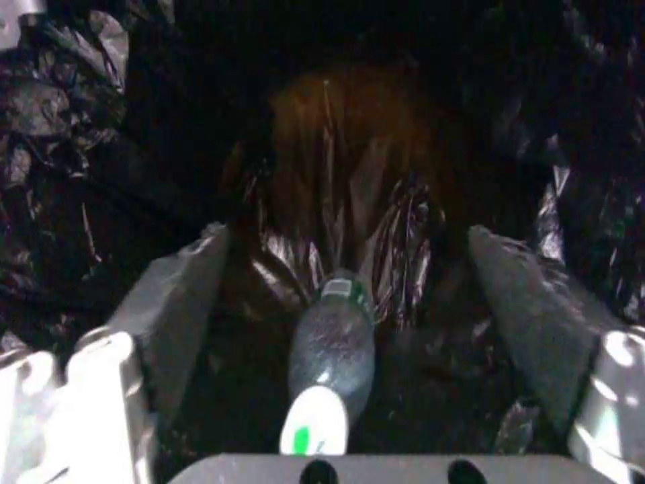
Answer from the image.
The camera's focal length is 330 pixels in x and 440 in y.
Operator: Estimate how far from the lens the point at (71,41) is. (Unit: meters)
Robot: roughly 0.14 meters
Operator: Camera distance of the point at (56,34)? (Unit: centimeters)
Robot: roughly 14 centimeters
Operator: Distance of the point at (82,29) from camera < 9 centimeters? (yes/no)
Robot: no
